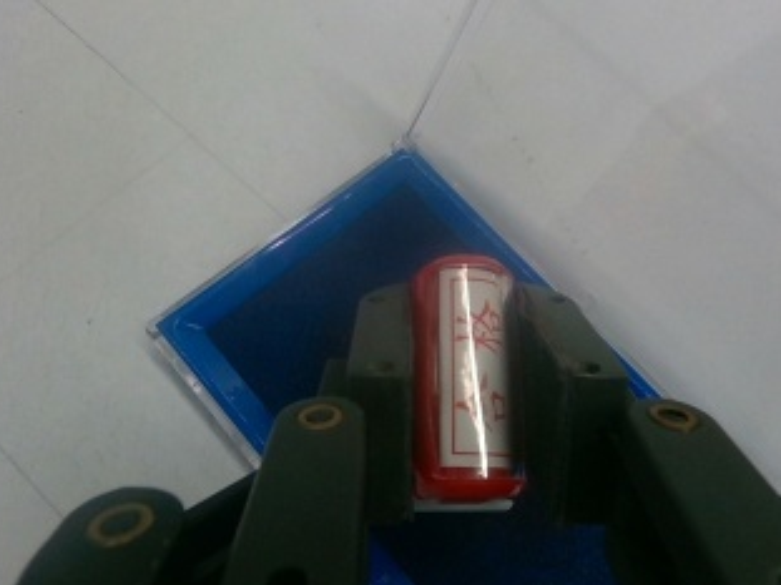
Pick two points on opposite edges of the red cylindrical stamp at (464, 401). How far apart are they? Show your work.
Physical size: about 4.4 cm
Opposite edges: (457, 256), (469, 500)
Size in the image = sqrt((469 - 457)^2 + (500 - 256)^2) = 244 px
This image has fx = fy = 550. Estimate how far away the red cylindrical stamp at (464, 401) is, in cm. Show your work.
Depth = focal length * physical size / size in the image = 550 * 4.4 / 244 = 9.9 cm
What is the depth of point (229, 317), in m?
0.134
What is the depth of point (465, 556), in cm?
12.3
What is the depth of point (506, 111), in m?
0.183
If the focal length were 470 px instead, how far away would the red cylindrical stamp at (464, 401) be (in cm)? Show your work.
Depth = focal length * physical size / size in the image = 470 * 4.4 / 244 = 8.5 cm
